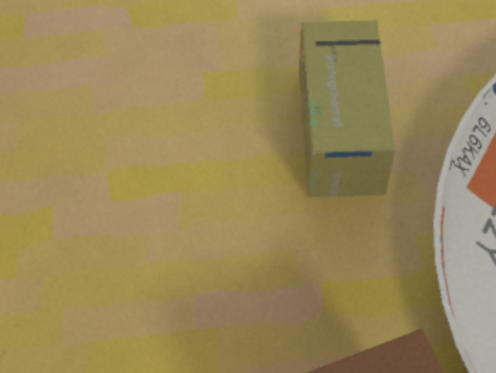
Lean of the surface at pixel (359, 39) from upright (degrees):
90
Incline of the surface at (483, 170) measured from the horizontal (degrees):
25
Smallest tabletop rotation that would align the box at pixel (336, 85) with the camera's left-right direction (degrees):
88
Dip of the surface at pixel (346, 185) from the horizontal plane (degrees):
90
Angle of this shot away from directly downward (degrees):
29
